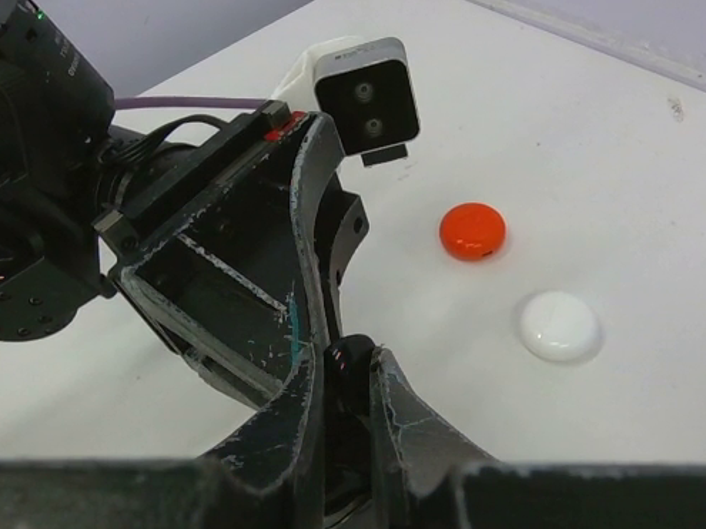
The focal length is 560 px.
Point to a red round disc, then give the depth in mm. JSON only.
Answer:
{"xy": [472, 230], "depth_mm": 411}

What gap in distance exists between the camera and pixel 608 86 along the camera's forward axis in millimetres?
520

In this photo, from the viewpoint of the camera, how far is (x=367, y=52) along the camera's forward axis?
241 millimetres

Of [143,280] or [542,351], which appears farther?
[542,351]

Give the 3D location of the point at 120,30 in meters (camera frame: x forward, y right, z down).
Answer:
(0.650, -0.266, -0.267)

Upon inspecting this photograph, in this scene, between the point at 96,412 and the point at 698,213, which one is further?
the point at 698,213

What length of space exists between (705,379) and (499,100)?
0.31 meters

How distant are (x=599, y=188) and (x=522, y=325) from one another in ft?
0.51

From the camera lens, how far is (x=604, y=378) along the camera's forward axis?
34.0 cm

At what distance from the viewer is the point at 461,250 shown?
40.9 cm

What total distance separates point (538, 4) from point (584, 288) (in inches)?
14.15

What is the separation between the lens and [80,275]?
0.868 ft

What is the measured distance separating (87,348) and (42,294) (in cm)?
17.7

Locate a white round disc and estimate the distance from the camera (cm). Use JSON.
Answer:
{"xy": [558, 327], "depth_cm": 34.8}

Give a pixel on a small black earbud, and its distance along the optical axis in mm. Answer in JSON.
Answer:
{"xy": [358, 357], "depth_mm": 140}

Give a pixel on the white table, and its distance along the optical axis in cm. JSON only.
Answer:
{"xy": [701, 180], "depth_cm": 43.0}

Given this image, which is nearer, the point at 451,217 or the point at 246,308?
the point at 246,308

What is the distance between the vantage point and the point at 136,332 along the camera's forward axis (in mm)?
423

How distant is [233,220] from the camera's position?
7.82 inches

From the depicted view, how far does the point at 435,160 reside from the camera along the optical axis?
1.618 feet

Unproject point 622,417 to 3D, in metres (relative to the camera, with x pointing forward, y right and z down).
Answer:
(0.322, 0.160, 0.090)
